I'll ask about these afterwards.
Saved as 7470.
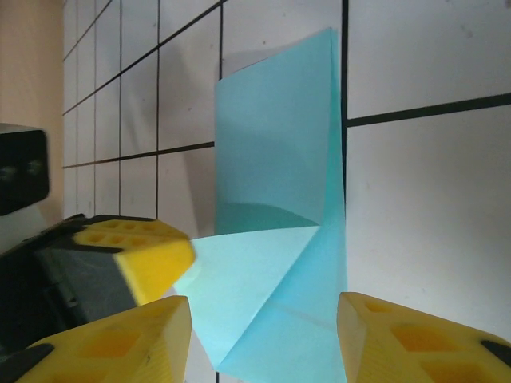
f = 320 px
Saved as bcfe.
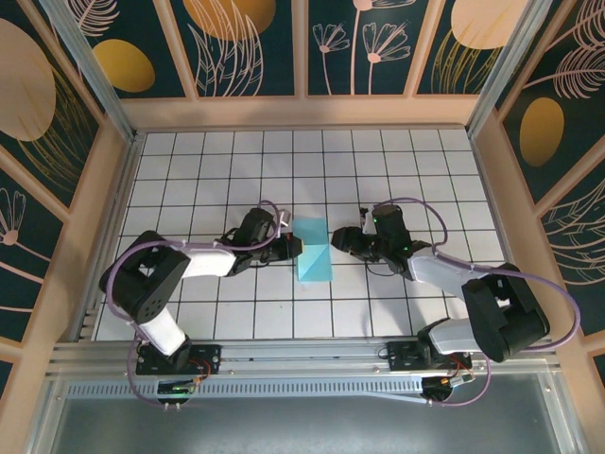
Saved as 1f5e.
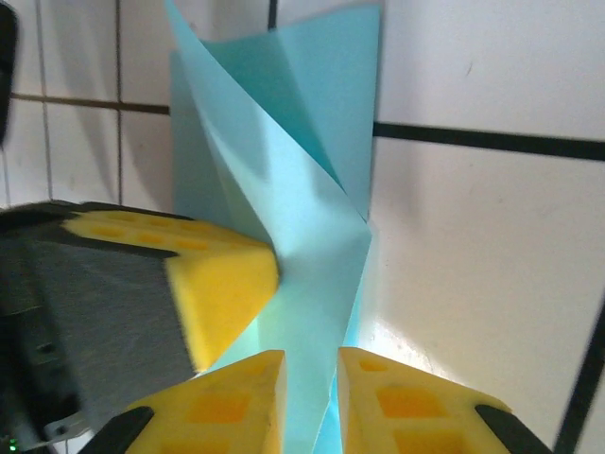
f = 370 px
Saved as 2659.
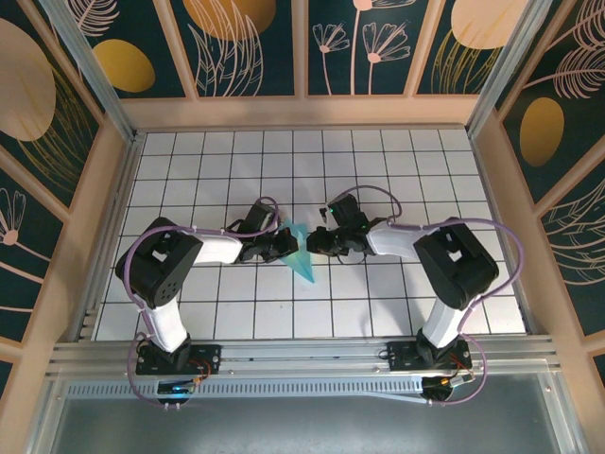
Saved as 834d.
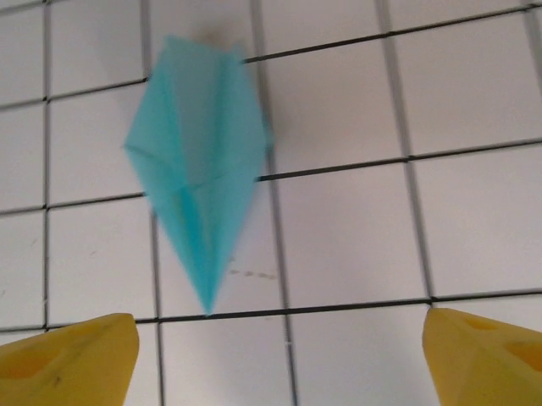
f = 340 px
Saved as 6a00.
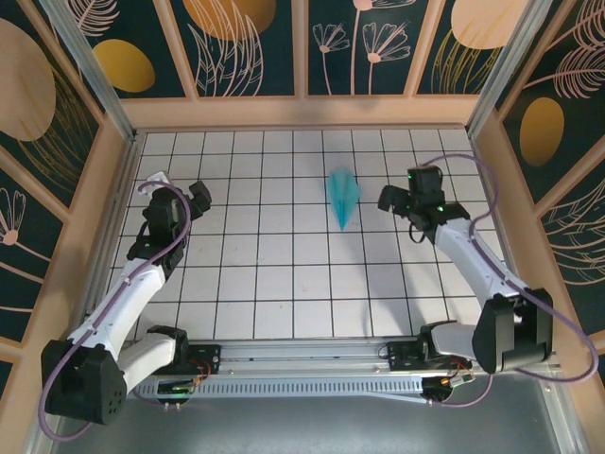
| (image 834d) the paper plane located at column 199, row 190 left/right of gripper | Left |
